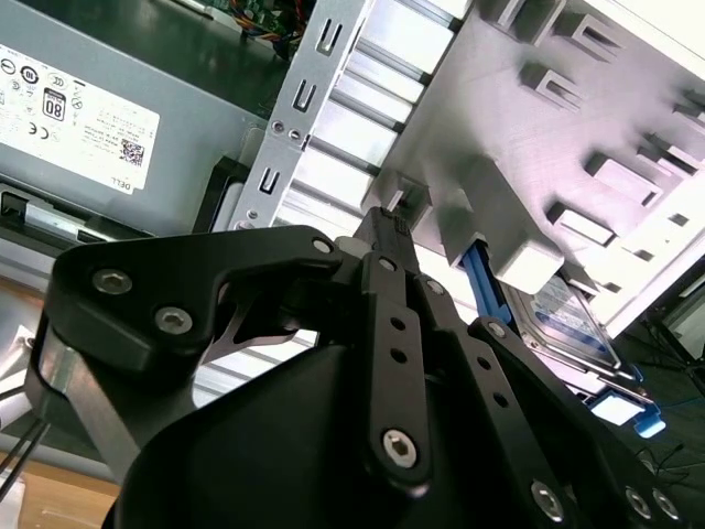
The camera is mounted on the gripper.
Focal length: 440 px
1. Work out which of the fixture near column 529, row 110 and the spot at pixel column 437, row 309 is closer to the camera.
spot at pixel column 437, row 309
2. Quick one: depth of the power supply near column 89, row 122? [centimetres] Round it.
18
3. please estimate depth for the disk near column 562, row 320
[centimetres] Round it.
29
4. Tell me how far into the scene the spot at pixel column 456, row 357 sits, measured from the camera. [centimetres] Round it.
10
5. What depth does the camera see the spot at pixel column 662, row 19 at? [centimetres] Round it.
29
